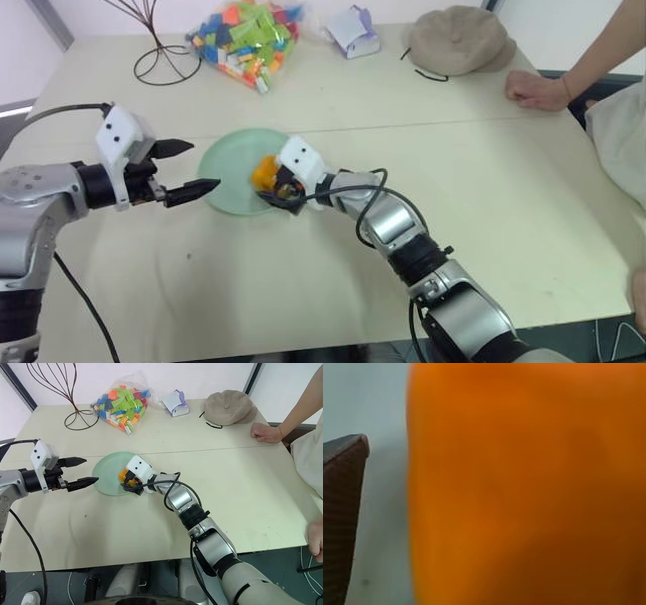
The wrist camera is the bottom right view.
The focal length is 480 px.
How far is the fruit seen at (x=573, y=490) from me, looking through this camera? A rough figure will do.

~7cm

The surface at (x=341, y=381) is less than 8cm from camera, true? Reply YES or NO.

NO

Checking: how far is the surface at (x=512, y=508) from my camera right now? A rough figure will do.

~7cm

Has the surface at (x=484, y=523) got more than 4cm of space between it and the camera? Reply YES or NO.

YES

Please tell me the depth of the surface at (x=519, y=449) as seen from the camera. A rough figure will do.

~8cm

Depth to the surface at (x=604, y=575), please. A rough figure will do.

~8cm

